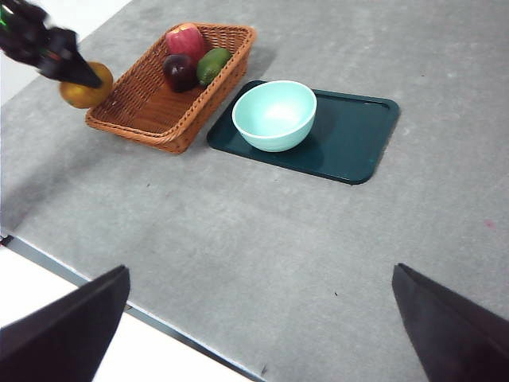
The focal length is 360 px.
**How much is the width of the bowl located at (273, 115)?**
0.118 m.

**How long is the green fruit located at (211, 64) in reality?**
0.071 m.

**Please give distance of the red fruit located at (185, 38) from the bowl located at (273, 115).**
0.241 m.

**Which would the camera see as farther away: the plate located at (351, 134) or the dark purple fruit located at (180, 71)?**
The dark purple fruit.

